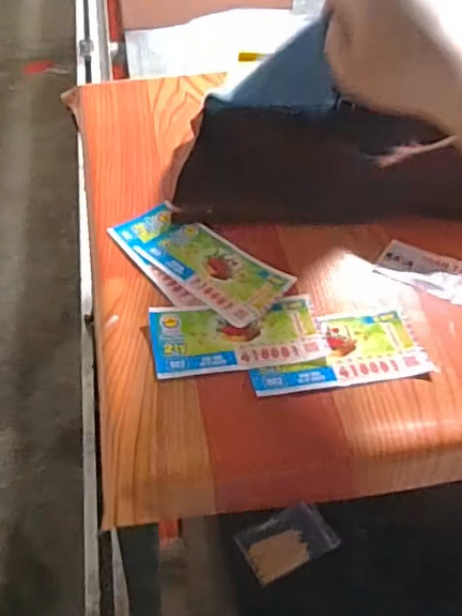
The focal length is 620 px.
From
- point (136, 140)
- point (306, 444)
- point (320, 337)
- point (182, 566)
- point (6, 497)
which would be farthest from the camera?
point (6, 497)

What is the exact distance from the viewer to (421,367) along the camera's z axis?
45.3 centimetres

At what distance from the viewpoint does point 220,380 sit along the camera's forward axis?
17.16 inches

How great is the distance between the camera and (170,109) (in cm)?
67.1

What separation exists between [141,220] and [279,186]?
128mm

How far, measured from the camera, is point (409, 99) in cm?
43.0

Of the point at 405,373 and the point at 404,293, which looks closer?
the point at 405,373

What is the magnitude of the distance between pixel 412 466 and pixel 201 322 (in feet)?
0.569

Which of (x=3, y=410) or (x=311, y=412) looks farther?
(x=3, y=410)

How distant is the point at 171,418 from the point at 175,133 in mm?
339

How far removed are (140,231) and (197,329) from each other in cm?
12.0

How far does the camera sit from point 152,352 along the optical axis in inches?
17.64

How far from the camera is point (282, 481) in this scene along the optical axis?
40.4cm

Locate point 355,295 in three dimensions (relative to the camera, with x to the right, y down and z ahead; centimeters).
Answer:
(9.3, -0.9, 49.8)

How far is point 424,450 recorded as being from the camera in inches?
16.23

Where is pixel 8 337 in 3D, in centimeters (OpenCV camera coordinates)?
(-77.3, 10.4, 208.0)

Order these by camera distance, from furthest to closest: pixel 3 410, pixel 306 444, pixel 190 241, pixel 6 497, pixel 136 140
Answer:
pixel 3 410
pixel 6 497
pixel 136 140
pixel 190 241
pixel 306 444

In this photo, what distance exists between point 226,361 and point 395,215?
0.219 m

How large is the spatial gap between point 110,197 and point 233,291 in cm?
16.2

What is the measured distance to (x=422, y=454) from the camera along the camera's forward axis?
41.3 centimetres

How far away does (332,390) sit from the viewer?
0.439 meters

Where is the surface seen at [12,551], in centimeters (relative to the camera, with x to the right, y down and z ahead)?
(-57.9, 64.6, 156.3)

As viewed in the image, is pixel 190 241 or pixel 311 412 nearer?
pixel 311 412
